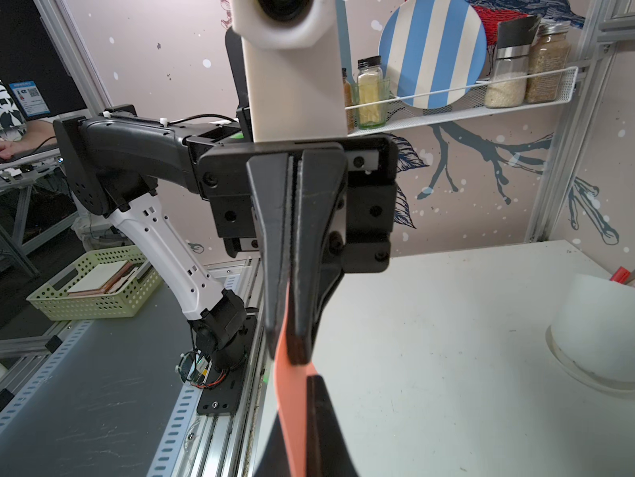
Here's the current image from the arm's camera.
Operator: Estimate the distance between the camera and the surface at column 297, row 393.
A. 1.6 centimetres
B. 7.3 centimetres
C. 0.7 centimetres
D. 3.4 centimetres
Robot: B.
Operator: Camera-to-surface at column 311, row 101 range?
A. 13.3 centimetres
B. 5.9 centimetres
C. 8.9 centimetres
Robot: A.
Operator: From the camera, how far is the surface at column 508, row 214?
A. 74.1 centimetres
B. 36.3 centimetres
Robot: A.
